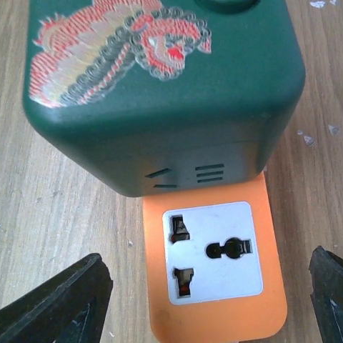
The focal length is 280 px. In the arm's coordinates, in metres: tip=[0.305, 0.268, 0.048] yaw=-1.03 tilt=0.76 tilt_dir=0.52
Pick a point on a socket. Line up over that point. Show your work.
Socket: pixel (215, 317)
Going straight down, the gripper lands at: (210, 268)
Error right in the image ≈ 0.001 m
Error up in the image ≈ -0.016 m
Image right, in the arm's axes = (cos(yaw), sin(yaw)) = (cos(-1.03), sin(-1.03)) = (0.515, -0.857)
Image up, in the arm's axes = (-sin(yaw), cos(yaw)) = (0.857, 0.515)
Move = error right * image right + error up * image up = 0.001 * (0.515, -0.857) + (-0.016) * (0.857, 0.515) = (-0.013, -0.009) m
Target = tip + move = (0.305, 0.268) + (-0.013, -0.009) = (0.292, 0.259) m
Length of the move = sqrt((-0.013)^2 + (-0.009)^2) = 0.016 m
Lined up before the move (within 0.02 m)? 0.016 < 0.02, so yes
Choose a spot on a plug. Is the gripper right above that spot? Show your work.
Plug: pixel (158, 93)
Going straight down, the gripper lands at: (210, 268)
Error right in the image ≈ -0.010 m
Error up in the image ≈ 0.033 m
Image right, in the arm's axes = (cos(yaw), sin(yaw)) = (cos(-1.03), sin(-1.03)) = (0.515, -0.857)
Image up, in the arm's axes = (-sin(yaw), cos(yaw)) = (0.857, 0.515)
Move = error right * image right + error up * image up = -0.010 * (0.515, -0.857) + 0.033 * (0.857, 0.515) = (0.023, 0.026) m
Target = tip + move = (0.305, 0.268) + (0.023, 0.026) = (0.328, 0.294) m
Length of the move = sqrt(0.023^2 + 0.026^2) = 0.035 m
Lined up (within 0.02 m)? 0.035 >= 0.02, so no
